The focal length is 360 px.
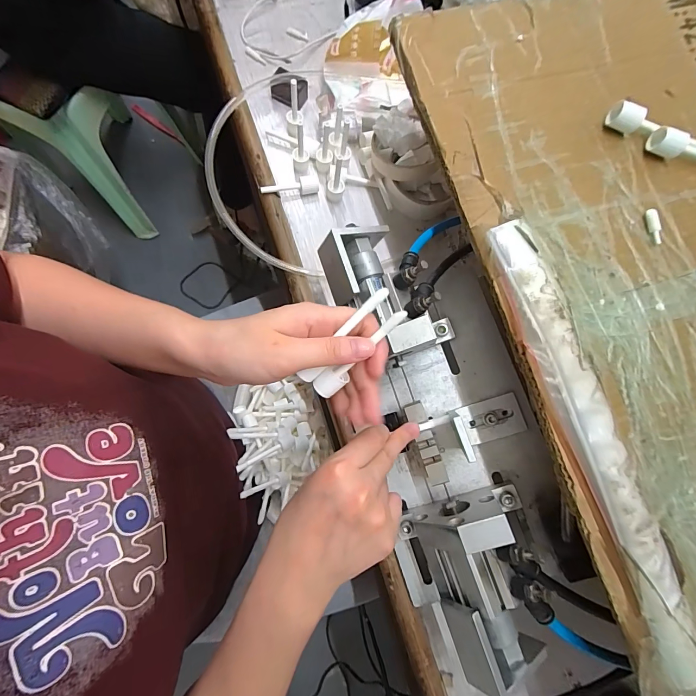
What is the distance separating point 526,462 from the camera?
31.9cm

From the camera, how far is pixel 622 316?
0.257 meters

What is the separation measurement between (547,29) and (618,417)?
1.096ft

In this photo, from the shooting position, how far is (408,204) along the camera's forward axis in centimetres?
40.4

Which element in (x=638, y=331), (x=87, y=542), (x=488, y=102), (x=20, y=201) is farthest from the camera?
(x=20, y=201)

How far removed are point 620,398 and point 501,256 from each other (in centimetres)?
12.9

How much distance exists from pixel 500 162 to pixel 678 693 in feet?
1.182

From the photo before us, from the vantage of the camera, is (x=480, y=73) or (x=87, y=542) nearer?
(x=87, y=542)

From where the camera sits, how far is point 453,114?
0.288 metres

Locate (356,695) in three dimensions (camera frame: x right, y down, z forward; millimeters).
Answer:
(25, 973, 994)

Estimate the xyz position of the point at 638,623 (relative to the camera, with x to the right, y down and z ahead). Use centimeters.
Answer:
(17.6, 16.7, 21.5)

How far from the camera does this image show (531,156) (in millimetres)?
284

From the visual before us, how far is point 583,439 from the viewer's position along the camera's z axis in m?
0.226

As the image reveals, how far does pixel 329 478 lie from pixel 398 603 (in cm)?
19.4

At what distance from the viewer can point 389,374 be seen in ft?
1.143

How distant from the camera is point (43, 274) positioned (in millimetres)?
274

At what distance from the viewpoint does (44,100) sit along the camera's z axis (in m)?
0.673

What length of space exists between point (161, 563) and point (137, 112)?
1427mm

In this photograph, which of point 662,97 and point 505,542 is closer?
point 505,542

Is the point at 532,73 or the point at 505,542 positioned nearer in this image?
the point at 505,542

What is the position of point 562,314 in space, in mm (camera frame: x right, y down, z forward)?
(146, -23, 242)

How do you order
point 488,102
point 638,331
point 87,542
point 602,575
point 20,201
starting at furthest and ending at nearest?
point 20,201, point 488,102, point 638,331, point 602,575, point 87,542
